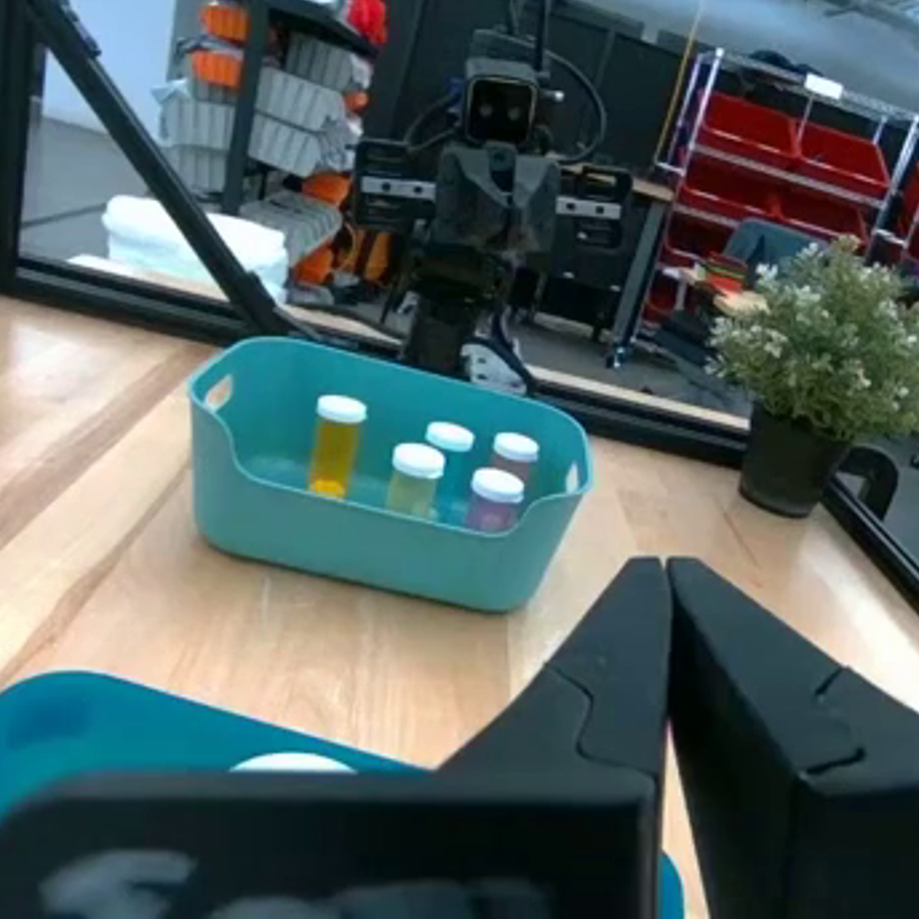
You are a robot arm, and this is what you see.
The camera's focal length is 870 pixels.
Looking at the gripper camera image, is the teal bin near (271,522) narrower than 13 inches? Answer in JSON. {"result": true}
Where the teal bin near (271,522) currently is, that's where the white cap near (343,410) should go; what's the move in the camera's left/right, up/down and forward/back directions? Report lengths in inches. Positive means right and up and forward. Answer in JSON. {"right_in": -0.6, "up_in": -2.2, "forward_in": -2.7}
